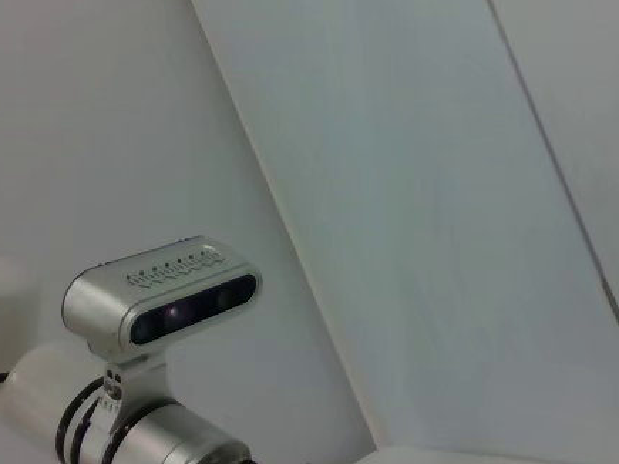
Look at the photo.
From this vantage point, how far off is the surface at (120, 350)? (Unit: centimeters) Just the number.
39.1

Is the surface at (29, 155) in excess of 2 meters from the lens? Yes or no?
no

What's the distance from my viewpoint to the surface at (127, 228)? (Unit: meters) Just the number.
0.874

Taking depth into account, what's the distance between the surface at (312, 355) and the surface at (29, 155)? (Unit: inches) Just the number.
14.1

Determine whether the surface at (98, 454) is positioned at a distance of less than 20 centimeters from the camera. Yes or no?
no

